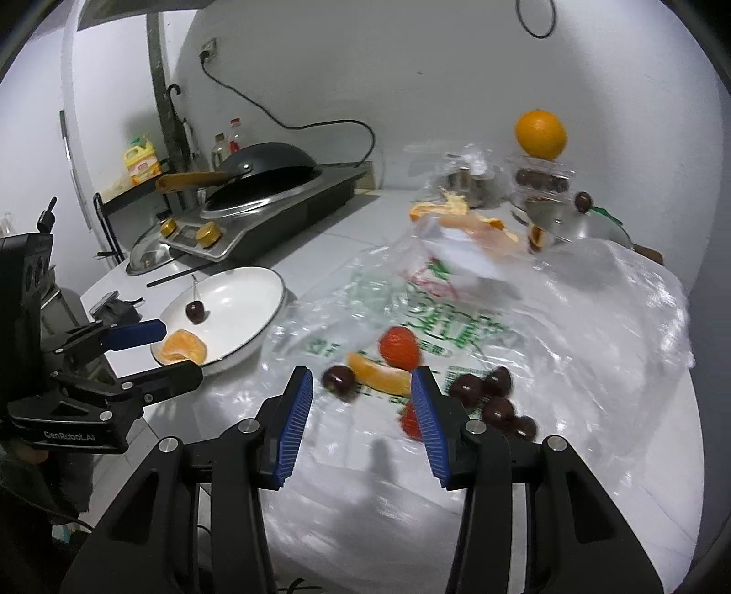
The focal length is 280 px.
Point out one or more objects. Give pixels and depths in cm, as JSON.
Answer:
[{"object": "orange wedge", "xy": [382, 375], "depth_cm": 21.5}]

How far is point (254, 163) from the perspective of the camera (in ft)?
1.712

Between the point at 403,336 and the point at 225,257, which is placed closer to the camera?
the point at 403,336

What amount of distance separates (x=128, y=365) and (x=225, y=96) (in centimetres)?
92.2

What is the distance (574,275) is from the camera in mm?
285

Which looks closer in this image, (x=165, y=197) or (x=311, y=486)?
(x=311, y=486)

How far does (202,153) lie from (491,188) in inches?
42.89

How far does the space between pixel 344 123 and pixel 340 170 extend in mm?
190

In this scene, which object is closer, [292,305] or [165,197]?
[292,305]

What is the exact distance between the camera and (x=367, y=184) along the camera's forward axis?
0.703 metres

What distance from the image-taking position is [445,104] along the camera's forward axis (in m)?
0.495

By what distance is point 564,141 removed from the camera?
322mm

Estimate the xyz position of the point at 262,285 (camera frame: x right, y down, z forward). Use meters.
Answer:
(-0.127, -0.018, 0.347)

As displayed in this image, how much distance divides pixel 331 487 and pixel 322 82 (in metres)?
0.821

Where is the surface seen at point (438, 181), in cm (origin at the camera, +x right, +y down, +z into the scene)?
(16.2, -24.8, 53.9)

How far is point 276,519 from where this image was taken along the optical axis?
0.468ft

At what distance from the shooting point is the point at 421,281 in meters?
0.271

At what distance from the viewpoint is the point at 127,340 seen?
166 mm
